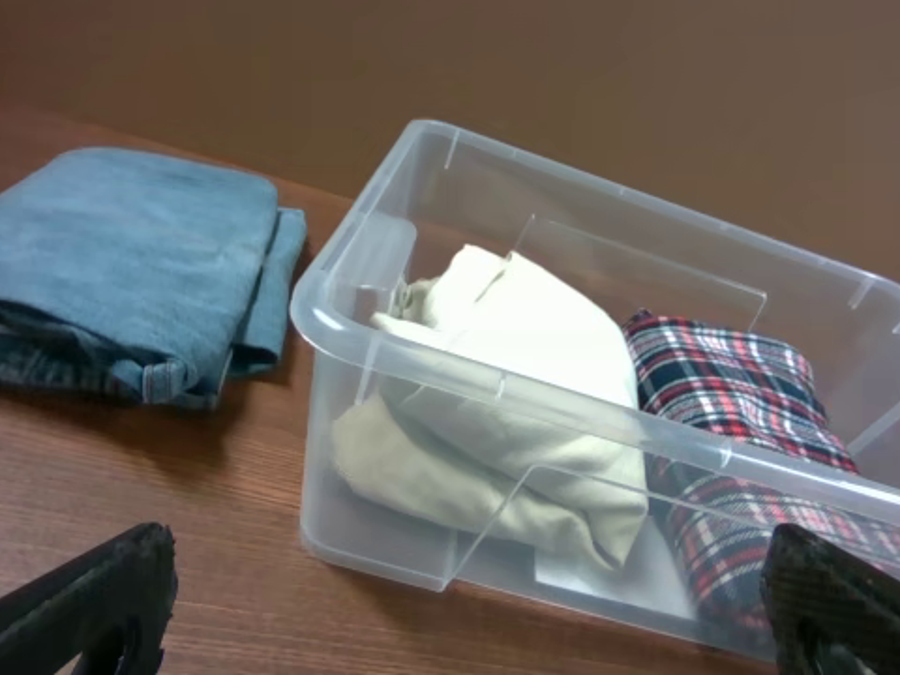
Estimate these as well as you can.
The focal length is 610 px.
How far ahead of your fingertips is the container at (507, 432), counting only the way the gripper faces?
10.4 centimeters.
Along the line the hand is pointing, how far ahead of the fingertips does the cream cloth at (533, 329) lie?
24.6 centimeters.
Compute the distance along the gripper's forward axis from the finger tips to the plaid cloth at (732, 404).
23.0 centimeters.
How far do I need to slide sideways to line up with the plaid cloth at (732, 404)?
15.0 centimeters to the right.
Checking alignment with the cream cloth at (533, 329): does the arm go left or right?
Right.
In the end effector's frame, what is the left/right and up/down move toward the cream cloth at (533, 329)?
3.4 centimeters to the right, 7.6 centimeters down.
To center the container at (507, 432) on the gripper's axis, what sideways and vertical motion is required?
1.2 centimeters to the right, 4.9 centimeters down.
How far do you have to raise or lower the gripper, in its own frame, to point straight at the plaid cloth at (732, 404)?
11.7 centimeters down.
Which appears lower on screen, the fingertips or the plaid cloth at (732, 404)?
The fingertips.
